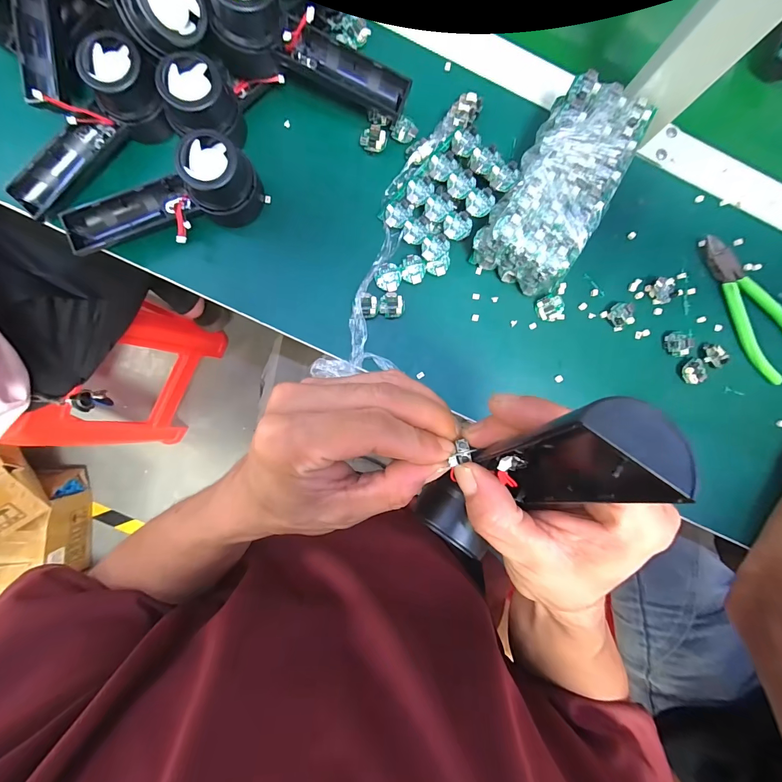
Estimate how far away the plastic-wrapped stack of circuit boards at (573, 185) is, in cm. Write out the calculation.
Edges: (622, 85), (504, 281)
Physical span ~ 20.1 cm
Span in pixels = sqrt((622 - 504)**2 + (281 - 85)**2) = 229 px
Focal length ~ 350 px
Distance = focal length * physical span / span in pixels = 350 * 20.1 / 229 = 30.7 cm
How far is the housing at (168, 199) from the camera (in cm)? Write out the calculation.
Edges: (74, 251), (251, 163)
Physical span ~ 16.6 cm
Span in pixels = sqrt((251 - 74)**2 + (251 - 163)**2) = 198 px
Distance = focal length * physical span / span in pixels = 350 * 16.6 / 198 = 29.3 cm
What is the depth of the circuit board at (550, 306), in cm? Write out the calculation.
Edges: (534, 308), (565, 308)
Physical span ~ 2.8 cm
Span in pixels = 565 - 534 = 31 px
Distance = focal length * physical span / span in pixels = 350 * 2.8 / 31 = 31.6 cm
